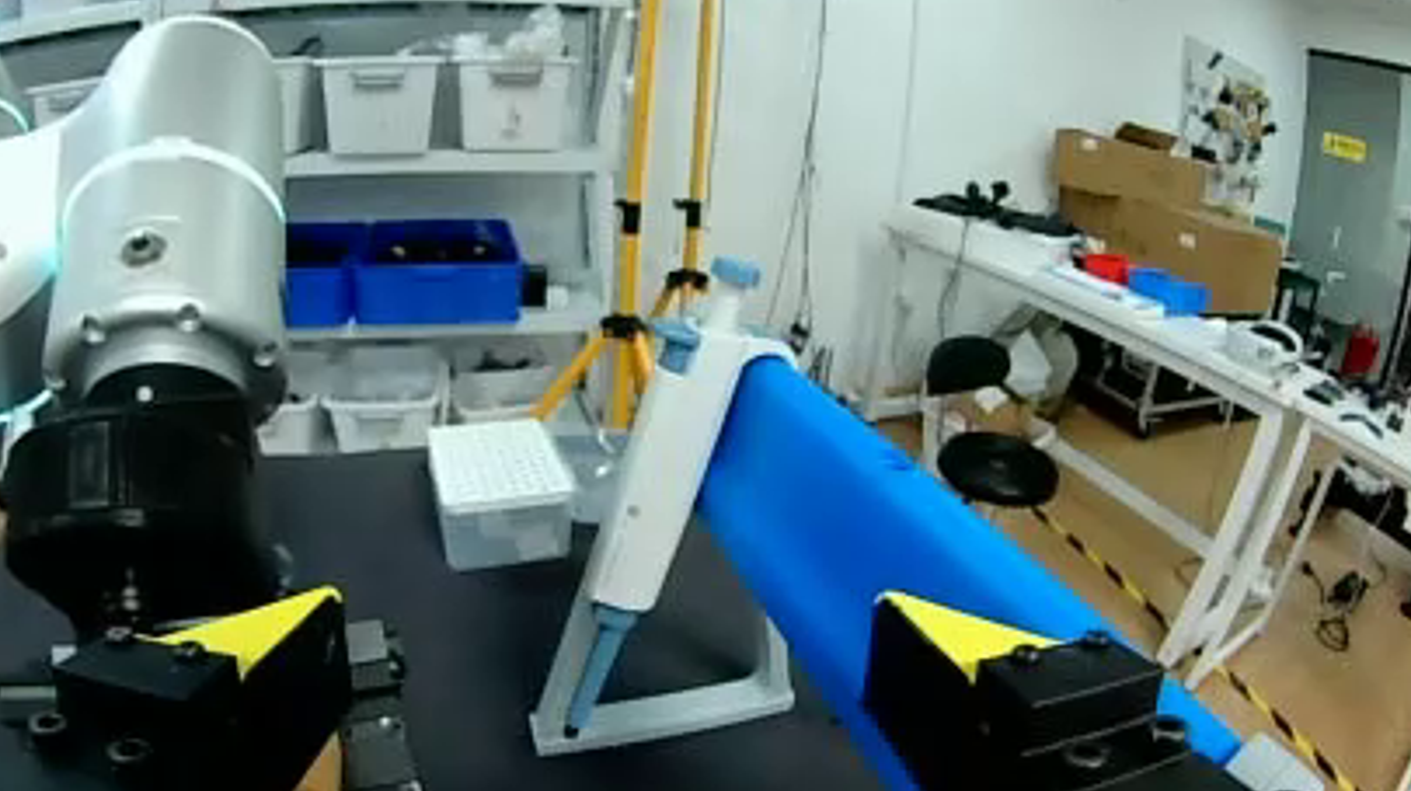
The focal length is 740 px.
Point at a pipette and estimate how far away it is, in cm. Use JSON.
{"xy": [649, 486], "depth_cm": 27.1}
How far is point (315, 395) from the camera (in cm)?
197.7
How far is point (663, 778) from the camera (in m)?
0.37
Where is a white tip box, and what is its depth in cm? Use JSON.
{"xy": [492, 486], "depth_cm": 55.7}
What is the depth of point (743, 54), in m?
2.34
